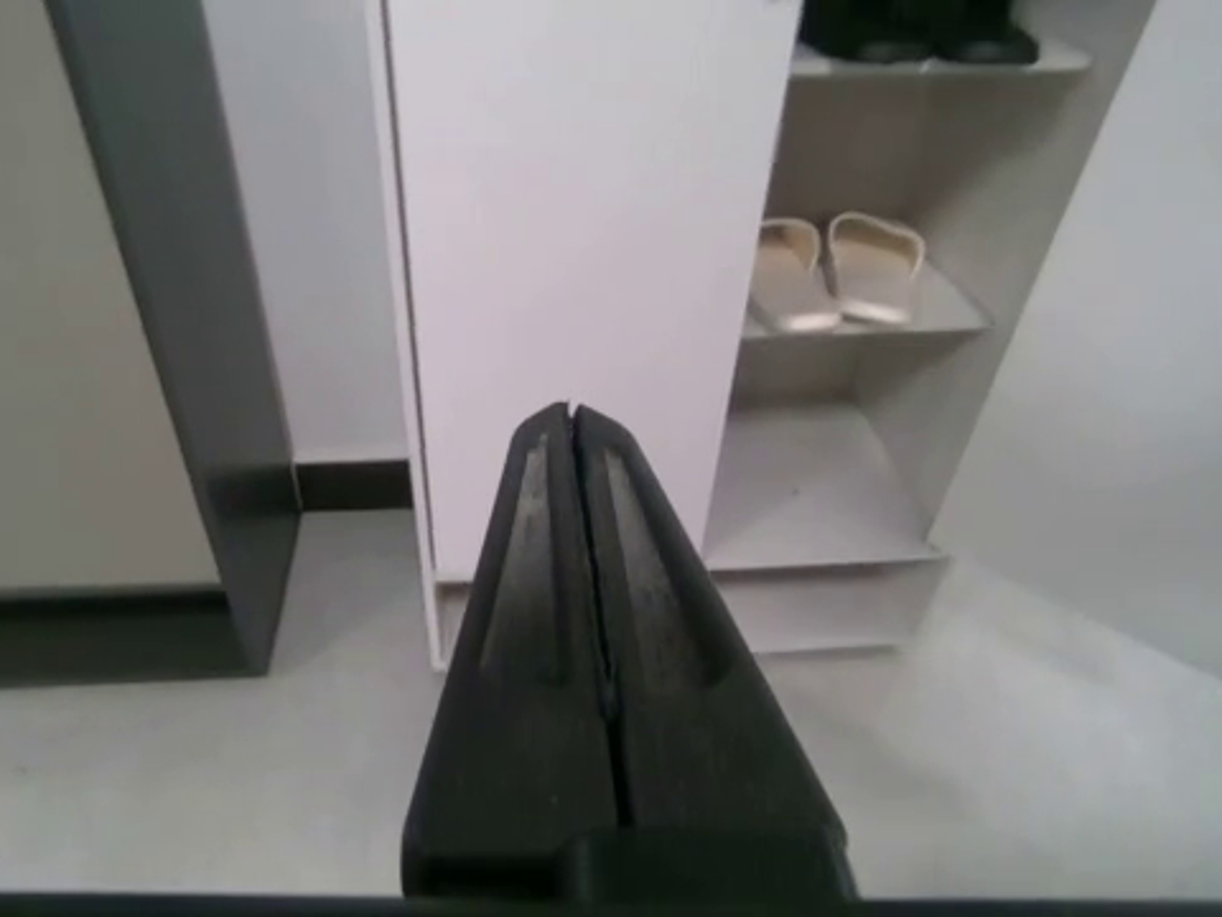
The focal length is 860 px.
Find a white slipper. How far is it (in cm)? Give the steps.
Location: (877, 250)
Edges: (827, 260), (915, 277)
Span in the image = sqrt((915 - 827)**2 + (277 - 260)**2) = 90 px
Actual span ~ 7.5 cm
Depth = focal length * actual span / span in the image = 860 * 7.5 / 90 = 71.7 cm
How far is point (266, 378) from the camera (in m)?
0.90
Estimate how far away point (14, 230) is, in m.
0.56
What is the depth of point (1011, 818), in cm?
77.2
